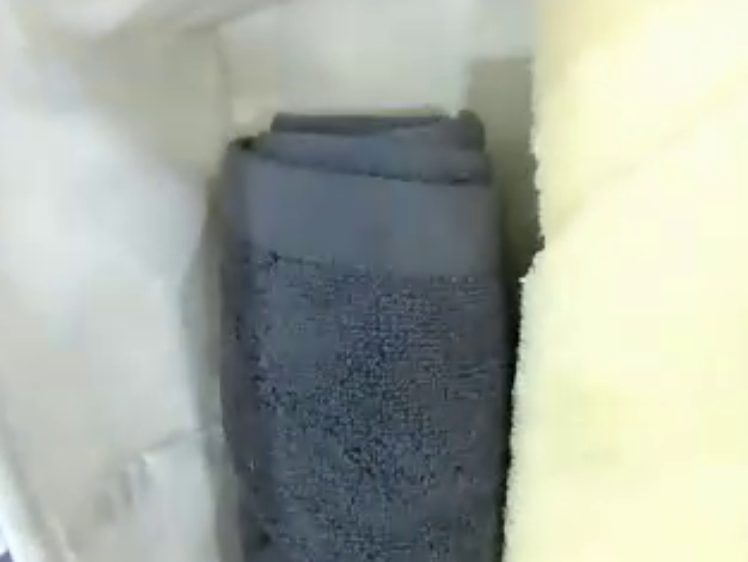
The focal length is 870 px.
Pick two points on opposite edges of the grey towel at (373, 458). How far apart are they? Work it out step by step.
Actual span: about 7.4 cm
Edge pixels: (232, 463), (504, 455)
Span in pixels = sqrt((504 - 232)^2 + (463 - 455)^2) = 272 px
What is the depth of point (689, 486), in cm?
19.6
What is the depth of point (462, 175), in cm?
20.3
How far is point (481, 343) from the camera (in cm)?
21.0
